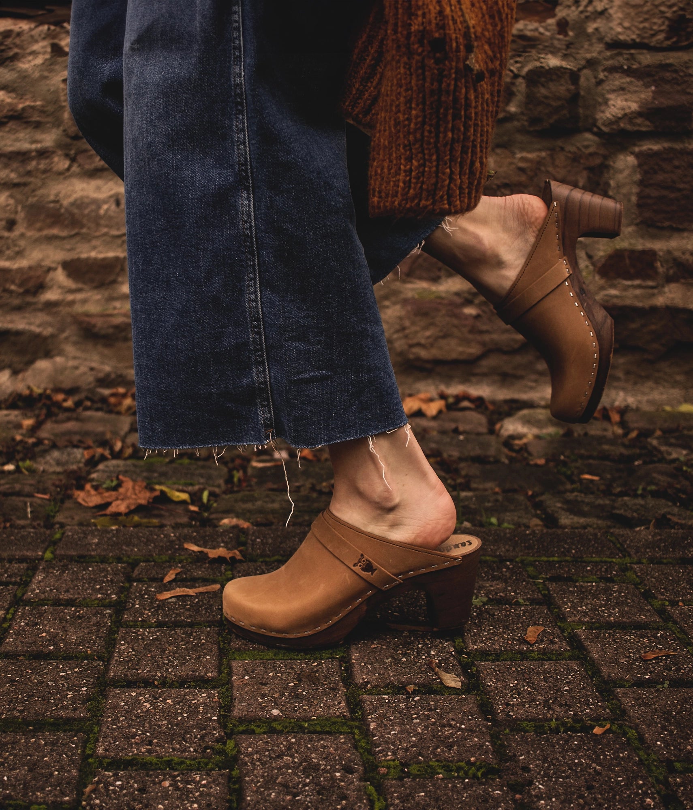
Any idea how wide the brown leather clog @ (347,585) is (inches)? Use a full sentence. To grasp the brown leather clog @ (347,585), the gripper must open about 4.5 inches.
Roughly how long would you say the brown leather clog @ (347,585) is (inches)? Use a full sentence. The longest side of the brown leather clog @ (347,585) is approximately 9.7 inches.
